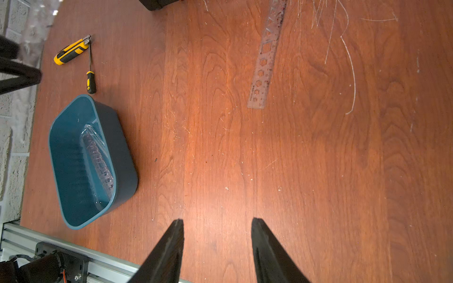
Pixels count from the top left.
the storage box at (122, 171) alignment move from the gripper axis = left 192 millimetres / down 99 millimetres
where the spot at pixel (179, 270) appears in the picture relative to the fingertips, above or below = below
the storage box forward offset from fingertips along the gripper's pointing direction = 185 millimetres
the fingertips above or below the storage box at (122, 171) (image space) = below
